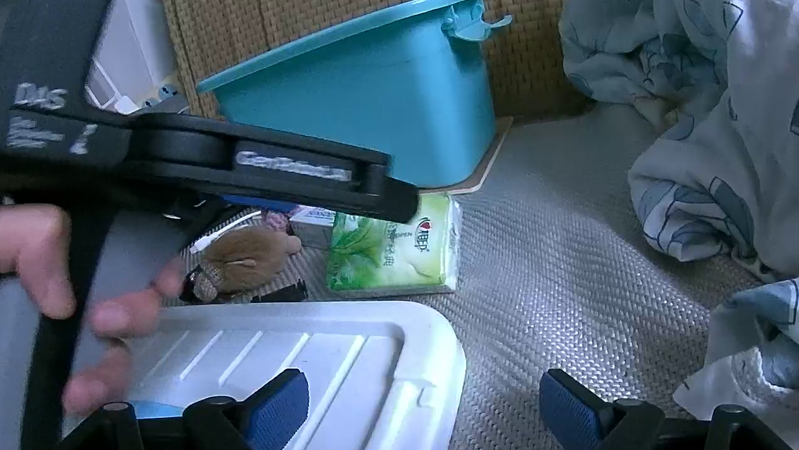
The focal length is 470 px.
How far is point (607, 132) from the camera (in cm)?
36.6
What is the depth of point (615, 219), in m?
0.270
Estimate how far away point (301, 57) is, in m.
0.341
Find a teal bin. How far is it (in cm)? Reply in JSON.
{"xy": [395, 82], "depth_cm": 33.7}
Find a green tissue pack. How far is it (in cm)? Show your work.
Position in the image: (374, 258)
Edge pixels: (329, 250), (457, 241)
Apparent span = sqrt((457 - 329)^2 + (250 - 241)^2) = 128 px
Real span ≈ 7.4 cm
Depth = focal length * real span / apparent span = 470 * 7.4 / 128 = 27.2 cm
